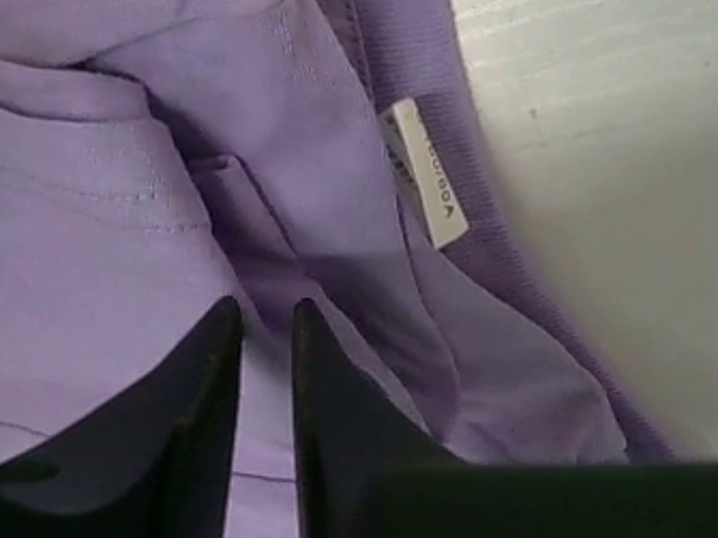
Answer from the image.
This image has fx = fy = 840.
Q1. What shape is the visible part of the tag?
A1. A narrow rectangular strip

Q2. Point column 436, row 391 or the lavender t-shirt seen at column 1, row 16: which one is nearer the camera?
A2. The lavender t-shirt seen at column 1, row 16.

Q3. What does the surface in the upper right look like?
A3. It is a pale, whitish surface with faint streaks.

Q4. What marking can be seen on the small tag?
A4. The tag has small dark printed characters on it.

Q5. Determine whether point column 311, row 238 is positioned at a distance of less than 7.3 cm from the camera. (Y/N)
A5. N.

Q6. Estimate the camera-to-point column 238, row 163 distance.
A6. ~14.9 cm.

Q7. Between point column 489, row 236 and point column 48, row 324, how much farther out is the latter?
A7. ~2.8 cm.

